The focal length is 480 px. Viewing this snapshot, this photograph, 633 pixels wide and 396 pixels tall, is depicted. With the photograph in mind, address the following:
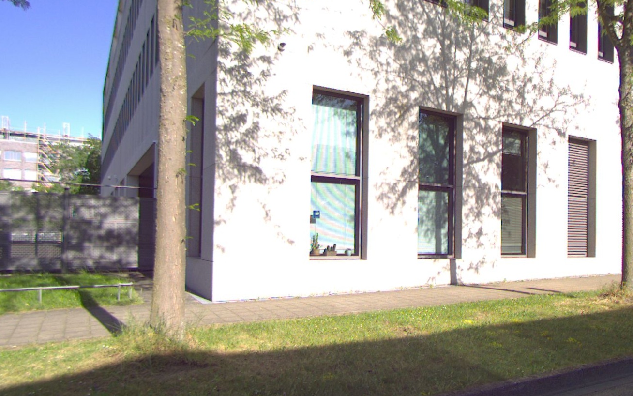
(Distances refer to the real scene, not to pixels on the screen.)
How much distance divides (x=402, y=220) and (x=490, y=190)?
317 centimetres

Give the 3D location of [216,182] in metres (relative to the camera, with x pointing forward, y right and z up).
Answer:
(9.86, -1.98, 0.29)

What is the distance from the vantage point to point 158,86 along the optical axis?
16.6 feet

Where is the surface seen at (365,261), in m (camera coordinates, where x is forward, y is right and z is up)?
(11.27, 1.17, -1.45)

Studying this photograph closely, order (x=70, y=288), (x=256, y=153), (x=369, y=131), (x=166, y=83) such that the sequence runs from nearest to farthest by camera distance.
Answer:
1. (x=166, y=83)
2. (x=70, y=288)
3. (x=256, y=153)
4. (x=369, y=131)

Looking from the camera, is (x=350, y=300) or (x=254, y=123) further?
(x=254, y=123)

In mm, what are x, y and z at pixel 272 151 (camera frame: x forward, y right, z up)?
(10393, -920, 945)

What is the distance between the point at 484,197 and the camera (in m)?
13.0

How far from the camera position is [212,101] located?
402 inches

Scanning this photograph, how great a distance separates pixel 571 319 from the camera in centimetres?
669

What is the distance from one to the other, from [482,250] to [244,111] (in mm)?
7412

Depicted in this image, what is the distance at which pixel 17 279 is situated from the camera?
10469 mm

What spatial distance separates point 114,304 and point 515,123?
11820 millimetres

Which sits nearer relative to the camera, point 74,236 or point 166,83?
point 166,83

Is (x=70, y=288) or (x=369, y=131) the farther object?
(x=369, y=131)

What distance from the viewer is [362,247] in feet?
37.4

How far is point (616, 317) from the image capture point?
694 cm

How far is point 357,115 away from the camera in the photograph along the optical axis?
11727 mm

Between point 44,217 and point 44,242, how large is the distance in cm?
69

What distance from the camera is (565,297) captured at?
867 cm

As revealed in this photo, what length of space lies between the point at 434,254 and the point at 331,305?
4.93 m

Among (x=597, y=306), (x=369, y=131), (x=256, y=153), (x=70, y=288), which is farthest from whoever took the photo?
(x=369, y=131)

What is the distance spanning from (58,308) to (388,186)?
7.21m
